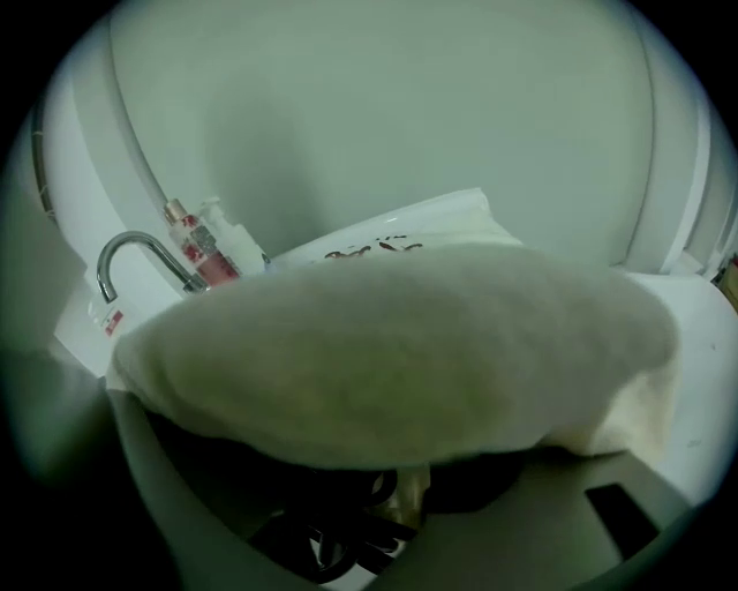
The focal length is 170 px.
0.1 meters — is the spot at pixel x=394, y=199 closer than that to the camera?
Nope.
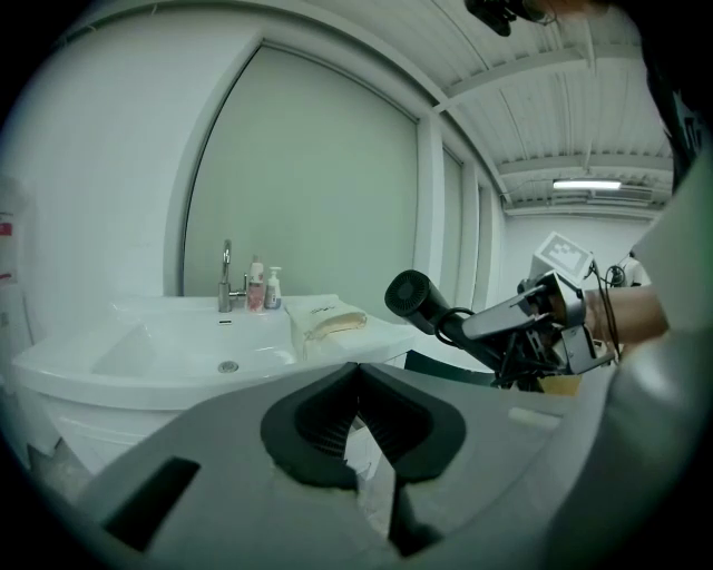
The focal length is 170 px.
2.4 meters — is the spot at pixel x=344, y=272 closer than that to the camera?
Yep.
